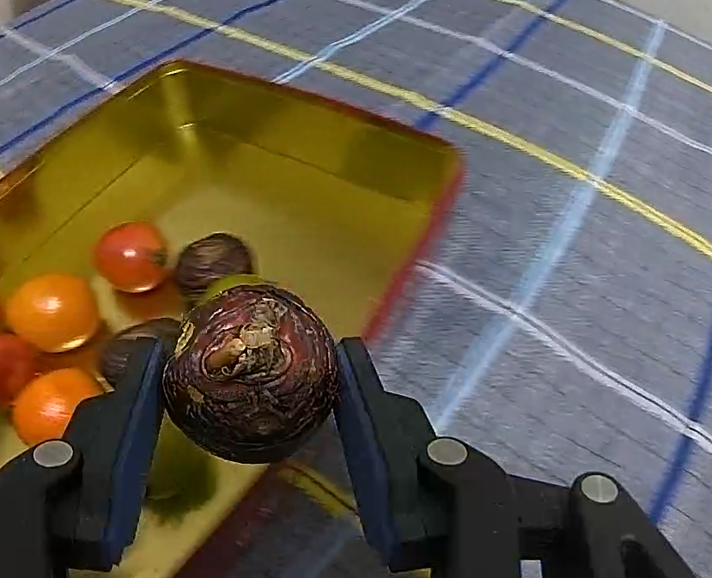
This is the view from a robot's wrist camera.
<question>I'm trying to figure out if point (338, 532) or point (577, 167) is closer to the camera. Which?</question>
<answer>Point (338, 532).</answer>
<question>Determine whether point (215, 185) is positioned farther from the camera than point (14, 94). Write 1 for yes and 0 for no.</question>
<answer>0</answer>
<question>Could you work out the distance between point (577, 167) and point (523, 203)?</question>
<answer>54 mm.</answer>
